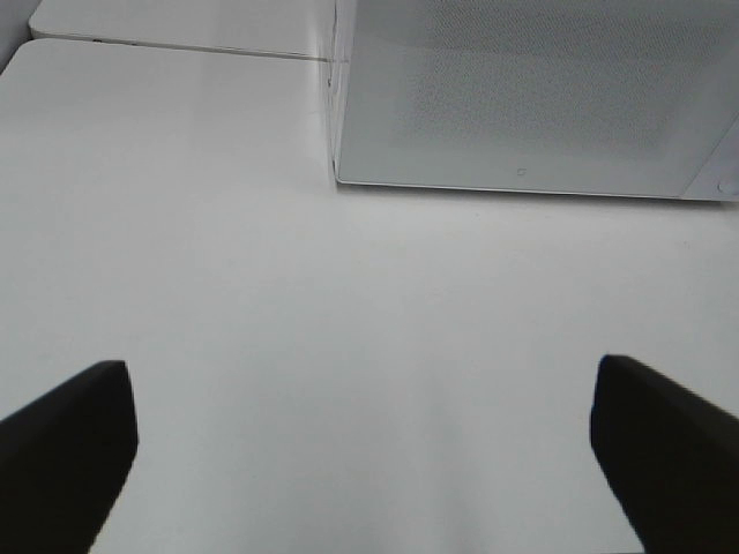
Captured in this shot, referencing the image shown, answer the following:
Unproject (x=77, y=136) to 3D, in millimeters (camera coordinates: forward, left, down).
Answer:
(565, 284, -113)

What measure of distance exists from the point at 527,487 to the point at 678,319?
220mm

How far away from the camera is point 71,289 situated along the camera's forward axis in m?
0.441

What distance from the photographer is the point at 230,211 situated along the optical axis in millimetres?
517

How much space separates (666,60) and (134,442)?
49.2 centimetres

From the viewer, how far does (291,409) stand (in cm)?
39.3

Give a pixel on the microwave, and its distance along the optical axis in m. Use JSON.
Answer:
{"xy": [520, 94], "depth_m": 0.479}

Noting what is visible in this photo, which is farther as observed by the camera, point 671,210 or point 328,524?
point 671,210

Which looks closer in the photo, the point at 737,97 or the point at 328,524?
the point at 328,524

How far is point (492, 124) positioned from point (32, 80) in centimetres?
49.0

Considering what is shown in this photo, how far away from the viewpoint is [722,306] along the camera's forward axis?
19.86 inches

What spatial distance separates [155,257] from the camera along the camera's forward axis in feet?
1.547

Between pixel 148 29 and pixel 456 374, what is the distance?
22.82 inches

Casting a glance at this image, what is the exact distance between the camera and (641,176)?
0.559 m

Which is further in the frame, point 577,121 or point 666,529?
point 577,121

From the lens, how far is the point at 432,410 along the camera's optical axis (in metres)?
0.404

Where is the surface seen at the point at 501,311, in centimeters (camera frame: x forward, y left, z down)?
(47.2, -11.1, 4.9)

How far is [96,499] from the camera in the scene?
4.11 inches
